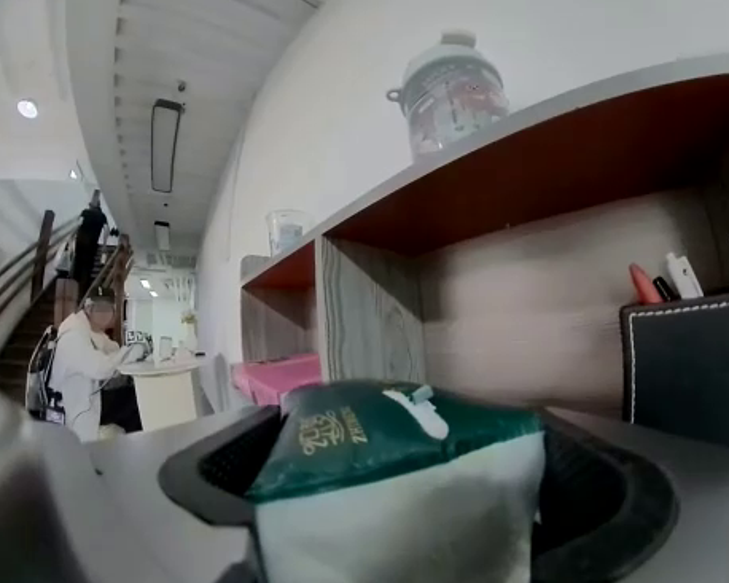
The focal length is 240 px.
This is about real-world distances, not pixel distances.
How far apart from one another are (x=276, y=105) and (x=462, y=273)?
1.19 m

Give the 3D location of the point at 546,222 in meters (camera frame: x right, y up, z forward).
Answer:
(0.160, 0.063, 0.173)

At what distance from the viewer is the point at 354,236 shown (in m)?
0.22

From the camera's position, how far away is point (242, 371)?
32.1cm

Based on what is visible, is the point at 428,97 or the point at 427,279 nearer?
the point at 428,97

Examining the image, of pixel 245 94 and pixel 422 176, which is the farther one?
pixel 245 94

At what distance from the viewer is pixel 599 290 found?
14.0 cm

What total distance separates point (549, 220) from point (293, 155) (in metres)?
0.69

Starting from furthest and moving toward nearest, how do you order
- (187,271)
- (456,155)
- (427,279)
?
(187,271)
(427,279)
(456,155)

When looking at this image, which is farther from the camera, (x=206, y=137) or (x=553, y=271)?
(x=206, y=137)

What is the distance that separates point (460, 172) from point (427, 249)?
0.14 metres

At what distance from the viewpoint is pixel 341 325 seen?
20.8cm

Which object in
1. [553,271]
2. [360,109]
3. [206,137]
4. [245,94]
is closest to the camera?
[553,271]

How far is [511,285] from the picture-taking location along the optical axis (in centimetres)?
20.0

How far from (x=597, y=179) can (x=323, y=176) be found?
19.22 inches

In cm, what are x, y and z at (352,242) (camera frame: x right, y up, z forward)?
(-1.2, 4.6, 22.7)

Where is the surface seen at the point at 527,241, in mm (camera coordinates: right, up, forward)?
(148, 47, 188)

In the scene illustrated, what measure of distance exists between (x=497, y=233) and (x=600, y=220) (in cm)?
9.5

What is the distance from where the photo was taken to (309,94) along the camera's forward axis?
2.081 feet

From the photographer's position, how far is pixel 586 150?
8.4cm

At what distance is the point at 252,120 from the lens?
4.477 feet

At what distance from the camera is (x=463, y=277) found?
0.24 metres

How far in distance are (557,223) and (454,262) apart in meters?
0.11
